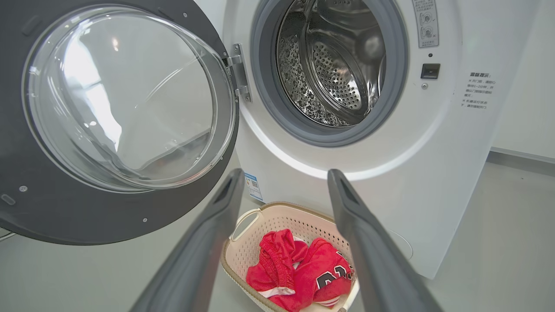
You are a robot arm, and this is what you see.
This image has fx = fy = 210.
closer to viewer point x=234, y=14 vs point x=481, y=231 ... point x=234, y=14
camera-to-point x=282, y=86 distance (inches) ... 21
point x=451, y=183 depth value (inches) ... 14
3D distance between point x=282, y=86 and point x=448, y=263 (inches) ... 25
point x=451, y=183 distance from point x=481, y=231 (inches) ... 17
